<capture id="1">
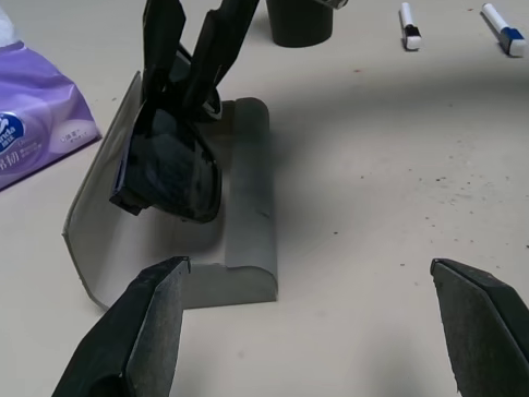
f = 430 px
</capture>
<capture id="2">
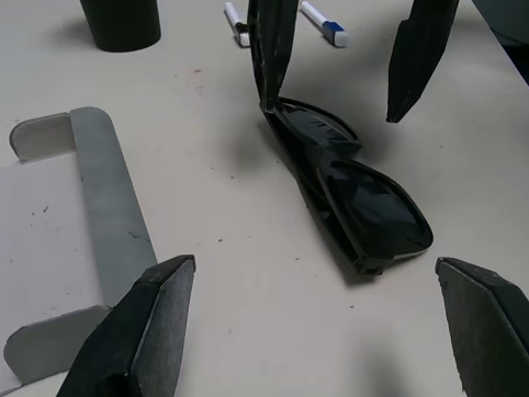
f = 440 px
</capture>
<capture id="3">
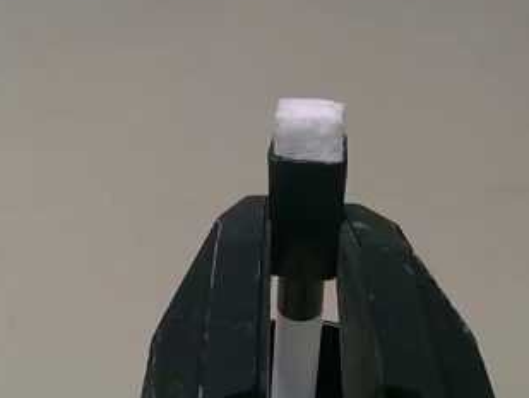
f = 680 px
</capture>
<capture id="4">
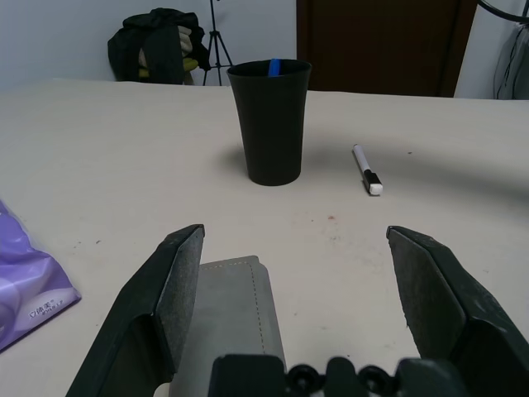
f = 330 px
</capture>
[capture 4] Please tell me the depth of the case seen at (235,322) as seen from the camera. 0.180 m from the camera.
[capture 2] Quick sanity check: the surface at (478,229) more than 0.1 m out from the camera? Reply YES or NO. YES
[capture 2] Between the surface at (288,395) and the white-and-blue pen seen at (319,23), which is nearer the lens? The surface at (288,395) is nearer the lens.
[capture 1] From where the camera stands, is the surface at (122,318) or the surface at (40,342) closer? Closer: the surface at (122,318)
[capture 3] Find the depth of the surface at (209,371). 0.082 m.
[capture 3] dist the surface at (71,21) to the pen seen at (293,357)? Just about 0.658 m.
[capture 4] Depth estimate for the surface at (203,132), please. Around 0.507 m.
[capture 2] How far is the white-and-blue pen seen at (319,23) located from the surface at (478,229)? Somewhere around 0.274 m.
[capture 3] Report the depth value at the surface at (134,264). About 0.399 m from the camera.
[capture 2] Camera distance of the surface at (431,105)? Around 0.292 m.
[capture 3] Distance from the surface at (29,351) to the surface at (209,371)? Around 0.297 m.
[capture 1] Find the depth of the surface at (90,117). 0.318 m.
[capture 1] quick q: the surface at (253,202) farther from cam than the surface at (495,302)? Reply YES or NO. YES
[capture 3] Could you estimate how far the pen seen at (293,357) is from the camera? I'd say 0.131 m.
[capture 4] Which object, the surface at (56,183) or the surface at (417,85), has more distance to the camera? The surface at (417,85).
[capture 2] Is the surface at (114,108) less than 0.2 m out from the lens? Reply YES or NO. NO
